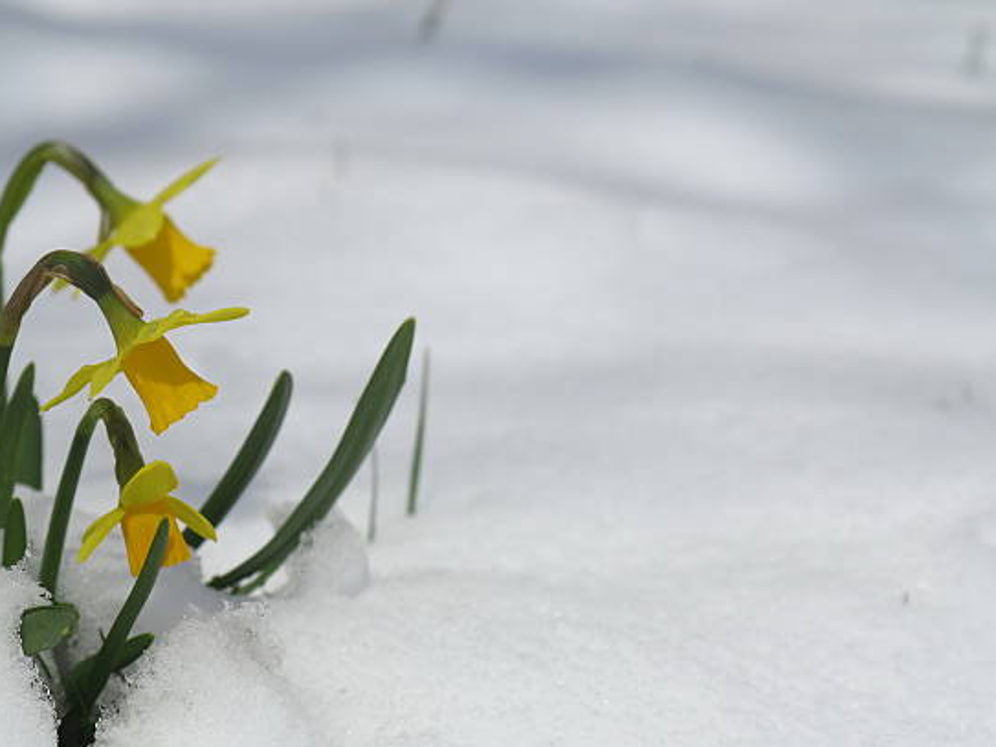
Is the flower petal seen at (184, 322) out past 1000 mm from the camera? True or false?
False.
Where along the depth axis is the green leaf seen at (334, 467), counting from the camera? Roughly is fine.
Somewhere near 649 mm.
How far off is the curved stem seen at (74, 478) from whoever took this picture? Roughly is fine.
Somewhere near 596 mm.
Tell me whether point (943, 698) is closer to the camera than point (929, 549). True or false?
True.
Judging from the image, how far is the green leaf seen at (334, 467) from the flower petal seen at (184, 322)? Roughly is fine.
About 94 mm, straight-line.
